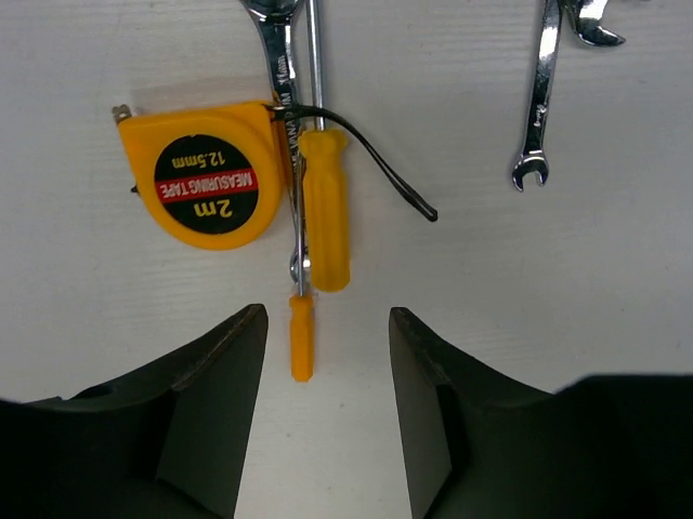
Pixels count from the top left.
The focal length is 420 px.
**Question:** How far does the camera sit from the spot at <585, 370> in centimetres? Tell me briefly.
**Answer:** About 23.0 centimetres from the camera.

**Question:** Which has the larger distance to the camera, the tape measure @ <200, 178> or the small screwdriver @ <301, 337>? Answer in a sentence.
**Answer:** The small screwdriver is further away.

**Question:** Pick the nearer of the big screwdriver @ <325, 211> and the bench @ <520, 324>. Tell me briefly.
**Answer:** Should be the big screwdriver.

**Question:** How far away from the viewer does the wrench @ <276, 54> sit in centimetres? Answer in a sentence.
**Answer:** The depth is 15.6 centimetres.

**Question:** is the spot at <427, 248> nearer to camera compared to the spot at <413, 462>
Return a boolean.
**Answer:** false

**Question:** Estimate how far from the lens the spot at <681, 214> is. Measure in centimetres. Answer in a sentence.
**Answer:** That's 18.9 centimetres.

